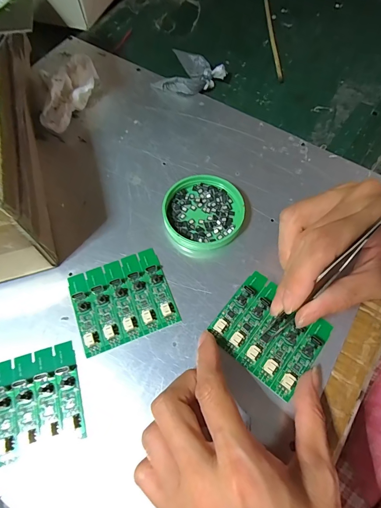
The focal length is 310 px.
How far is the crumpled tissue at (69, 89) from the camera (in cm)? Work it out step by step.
Opposite edges: (68, 57), (68, 126)
Actual size ≈ 6.6 cm
Size in pixels = 126 − 57 = 69 px
Depth = focal length × actual size ÷ size in pixels = 310 × 6.6 ÷ 69 = 29.7 cm
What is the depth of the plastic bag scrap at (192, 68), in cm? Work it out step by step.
Opposite edges: (152, 86), (227, 72)
Actual size ≈ 7.9 cm
Size in pixels = √((227 − 152)² + (86 − 72)²) = 76 px
Depth = focal length × actual size ÷ size in pixels = 310 × 7.9 ÷ 76 = 32.2 cm
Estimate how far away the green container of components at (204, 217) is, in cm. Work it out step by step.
Opposite edges: (162, 212), (245, 212)
Actual size ≈ 6.8 cm
Size in pixels = 245 − 162 = 83 px
Depth = focal length × actual size ÷ size in pixels = 310 × 6.8 ÷ 83 = 25.4 cm
